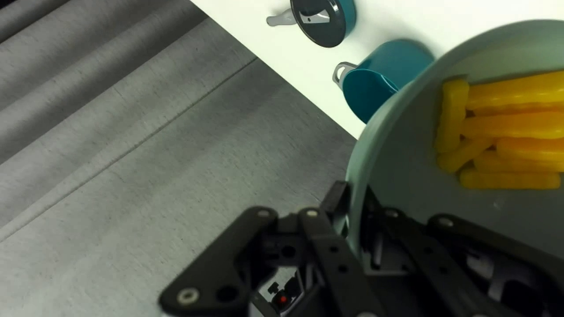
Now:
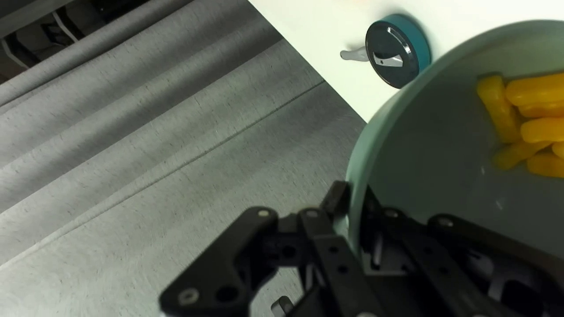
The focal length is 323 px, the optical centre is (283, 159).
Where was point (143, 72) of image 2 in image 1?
[48, 66]
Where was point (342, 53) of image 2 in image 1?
[268, 19]
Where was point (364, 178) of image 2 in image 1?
on the gripper
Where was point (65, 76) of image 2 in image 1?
out of view
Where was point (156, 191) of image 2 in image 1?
[83, 196]
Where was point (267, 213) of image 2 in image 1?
on the gripper
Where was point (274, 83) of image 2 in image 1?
[202, 66]
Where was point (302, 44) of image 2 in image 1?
[226, 18]
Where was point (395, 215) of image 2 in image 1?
on the gripper
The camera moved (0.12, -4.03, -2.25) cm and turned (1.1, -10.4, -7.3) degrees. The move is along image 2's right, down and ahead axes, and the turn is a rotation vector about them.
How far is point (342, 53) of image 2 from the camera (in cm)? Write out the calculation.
Match in image 1: (268, 19)
Lens distortion: small
Without the rotation = (268, 19) rotated by (-1.1, 10.4, 7.3) degrees = (344, 28)
Shift in y = 28 - 53 = -25 px
Pixels from centre = 28 - 159 = -131 px
Depth = (focal length * move down - pixels from centre * move ahead) / shift = (323 * (-4.03) - (-131) * (-2.25)) / (-25) = (-1301.69 - 294.75) / (-25) = -1596.44 / (-25) = 63.9 cm
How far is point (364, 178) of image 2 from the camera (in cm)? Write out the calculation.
Match in image 1: it moves with the camera, so can't triangulate
Depth by eye ≈ 14.0 cm
